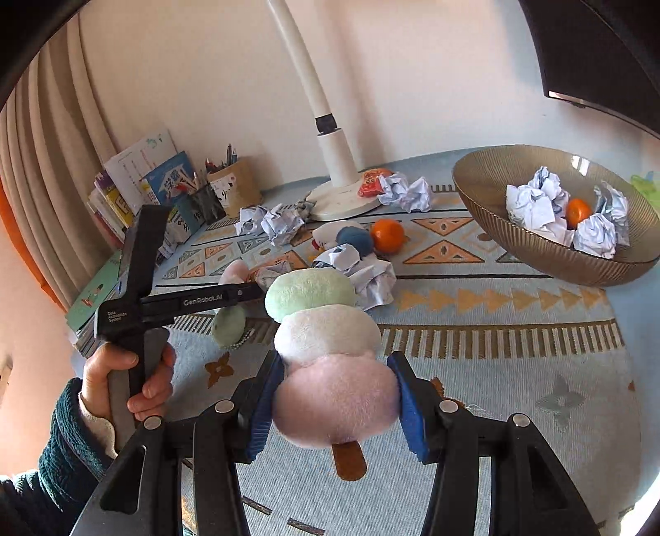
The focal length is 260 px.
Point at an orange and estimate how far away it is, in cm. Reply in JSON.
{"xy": [388, 235], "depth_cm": 25.7}
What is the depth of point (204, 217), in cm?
57.7
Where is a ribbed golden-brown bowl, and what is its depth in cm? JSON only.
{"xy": [482, 175], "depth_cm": 26.4}
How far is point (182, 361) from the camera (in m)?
0.260
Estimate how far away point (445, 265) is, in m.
0.240
